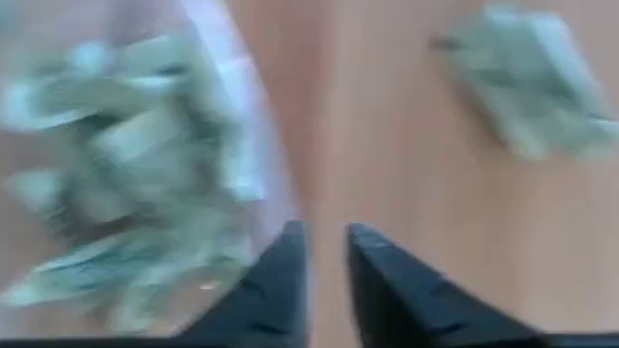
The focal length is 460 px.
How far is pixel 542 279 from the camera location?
0.19 metres

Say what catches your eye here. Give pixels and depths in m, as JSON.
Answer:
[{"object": "tub", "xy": [45, 91], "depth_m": 0.144}]

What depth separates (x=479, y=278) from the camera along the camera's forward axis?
18.7 cm

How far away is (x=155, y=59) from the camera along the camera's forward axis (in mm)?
168

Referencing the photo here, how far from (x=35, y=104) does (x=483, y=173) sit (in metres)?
0.17

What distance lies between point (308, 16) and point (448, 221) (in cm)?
10.0

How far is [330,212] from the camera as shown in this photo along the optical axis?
0.18m

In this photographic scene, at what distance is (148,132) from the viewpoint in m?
0.16

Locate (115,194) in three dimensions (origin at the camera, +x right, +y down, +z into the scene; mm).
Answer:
(-70, 7, 159)

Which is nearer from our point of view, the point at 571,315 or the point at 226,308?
the point at 226,308

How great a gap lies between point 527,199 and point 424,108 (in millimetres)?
56

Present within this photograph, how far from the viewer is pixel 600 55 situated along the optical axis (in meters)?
0.19

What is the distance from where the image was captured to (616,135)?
19.0 cm

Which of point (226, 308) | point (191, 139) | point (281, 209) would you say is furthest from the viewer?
point (281, 209)

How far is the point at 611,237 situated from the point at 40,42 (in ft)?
0.80

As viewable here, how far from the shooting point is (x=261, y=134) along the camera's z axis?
0.18 metres

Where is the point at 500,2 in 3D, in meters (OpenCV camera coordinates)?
(0.077, -0.070, 0.187)
